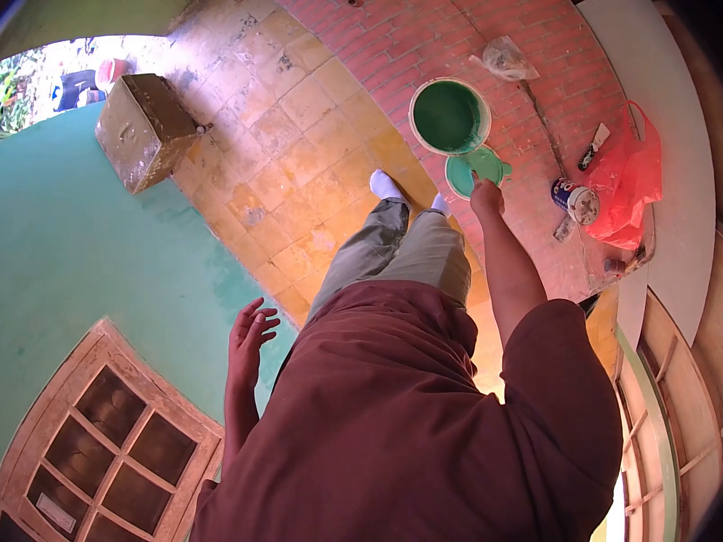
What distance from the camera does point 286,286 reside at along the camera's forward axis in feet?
5.208

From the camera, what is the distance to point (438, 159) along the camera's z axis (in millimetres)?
730

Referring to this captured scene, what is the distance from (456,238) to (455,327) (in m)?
0.292

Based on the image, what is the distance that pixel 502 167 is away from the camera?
27.97 inches

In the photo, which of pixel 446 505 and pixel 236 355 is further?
pixel 236 355

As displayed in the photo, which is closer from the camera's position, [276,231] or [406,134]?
[406,134]

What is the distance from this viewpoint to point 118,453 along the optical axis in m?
0.546

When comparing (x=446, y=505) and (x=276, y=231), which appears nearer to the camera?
(x=446, y=505)

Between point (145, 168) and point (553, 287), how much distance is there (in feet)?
6.058

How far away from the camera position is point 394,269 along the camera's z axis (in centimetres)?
57.2

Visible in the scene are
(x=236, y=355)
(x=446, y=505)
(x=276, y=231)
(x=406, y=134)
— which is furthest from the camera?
(x=276, y=231)

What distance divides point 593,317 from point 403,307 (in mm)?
1543

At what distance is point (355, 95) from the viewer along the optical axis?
3.268 feet

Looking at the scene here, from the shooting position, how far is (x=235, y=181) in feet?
4.306

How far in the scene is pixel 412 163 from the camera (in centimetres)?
110.4

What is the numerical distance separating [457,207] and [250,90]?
1062mm

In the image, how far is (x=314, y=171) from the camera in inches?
48.00

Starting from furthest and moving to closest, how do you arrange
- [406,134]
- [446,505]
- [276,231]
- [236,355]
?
[276,231] > [406,134] > [236,355] > [446,505]

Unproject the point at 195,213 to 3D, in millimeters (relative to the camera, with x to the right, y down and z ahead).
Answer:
(-966, -348, 1393)

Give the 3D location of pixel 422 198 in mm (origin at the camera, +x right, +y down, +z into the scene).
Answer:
(271, -321, 1174)

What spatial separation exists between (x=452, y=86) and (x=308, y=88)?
23.73 inches

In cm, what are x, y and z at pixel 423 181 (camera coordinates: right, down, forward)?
(27.1, -38.9, 113.8)

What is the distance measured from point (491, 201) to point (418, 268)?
21.6cm
